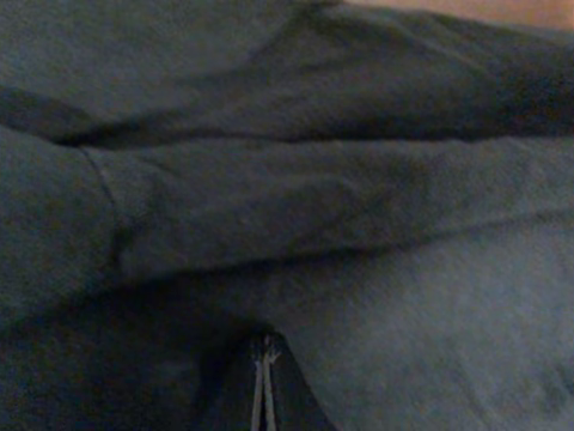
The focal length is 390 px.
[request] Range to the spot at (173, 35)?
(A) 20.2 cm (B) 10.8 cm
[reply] B
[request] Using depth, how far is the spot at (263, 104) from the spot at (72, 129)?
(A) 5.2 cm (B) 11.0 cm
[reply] A
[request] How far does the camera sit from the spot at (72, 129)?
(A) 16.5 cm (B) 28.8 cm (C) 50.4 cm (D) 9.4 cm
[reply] D
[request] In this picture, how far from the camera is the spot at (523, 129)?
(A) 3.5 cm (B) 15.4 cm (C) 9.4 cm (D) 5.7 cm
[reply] B
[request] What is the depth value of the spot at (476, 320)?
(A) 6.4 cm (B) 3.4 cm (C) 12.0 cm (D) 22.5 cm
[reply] C
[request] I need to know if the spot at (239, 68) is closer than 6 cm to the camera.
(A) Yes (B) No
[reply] B
